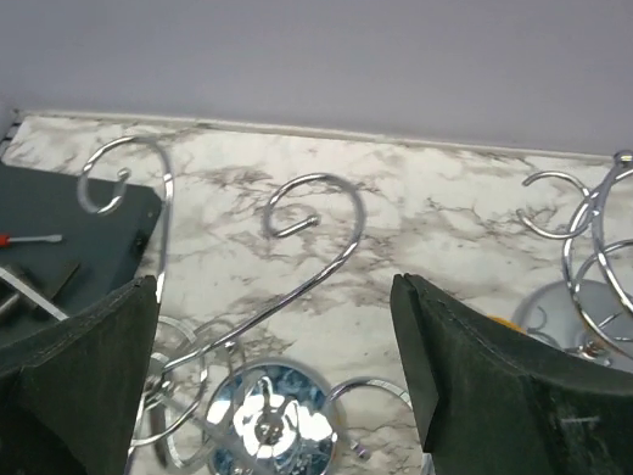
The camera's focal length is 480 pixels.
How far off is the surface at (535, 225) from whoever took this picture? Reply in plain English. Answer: From where the picture was taken, the surface at (535, 225) is about 569mm away.
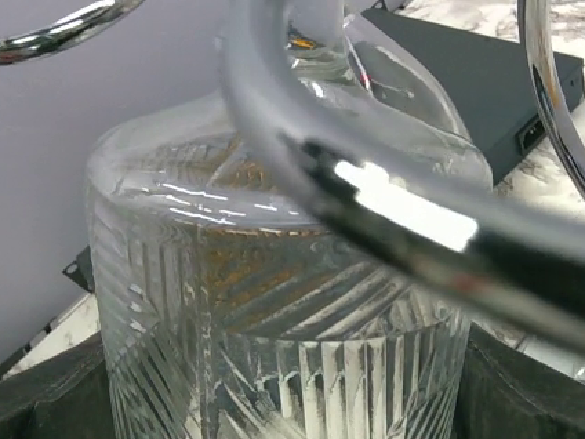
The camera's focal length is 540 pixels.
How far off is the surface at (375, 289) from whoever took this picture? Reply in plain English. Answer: From where the picture was taken, the surface at (375, 289) is about 70mm away.
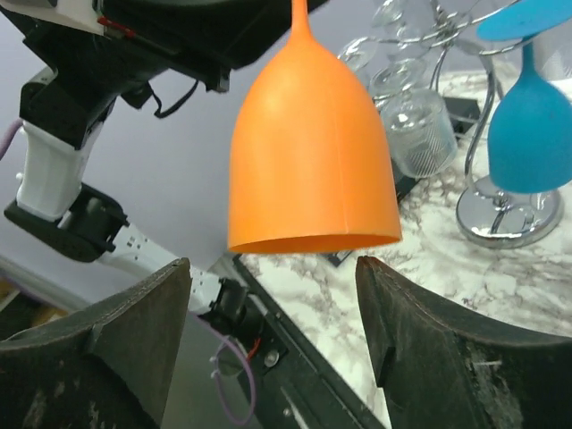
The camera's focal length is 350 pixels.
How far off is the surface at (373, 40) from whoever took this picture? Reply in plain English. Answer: From where the picture was taken, the surface at (373, 40) is about 426mm away.
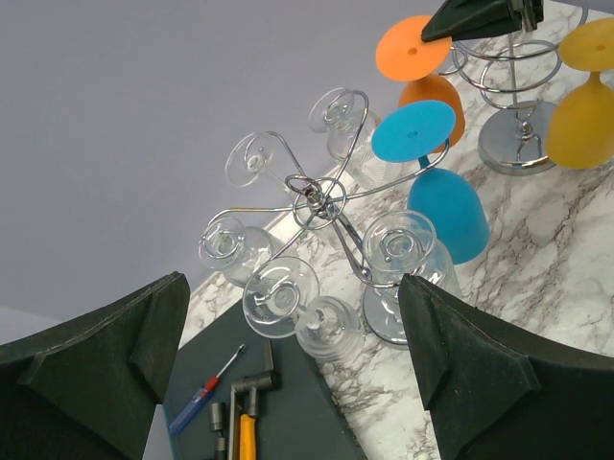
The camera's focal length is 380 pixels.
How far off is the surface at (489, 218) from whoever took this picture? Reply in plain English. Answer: From where the picture was taken, the surface at (489, 218) is about 611mm away.
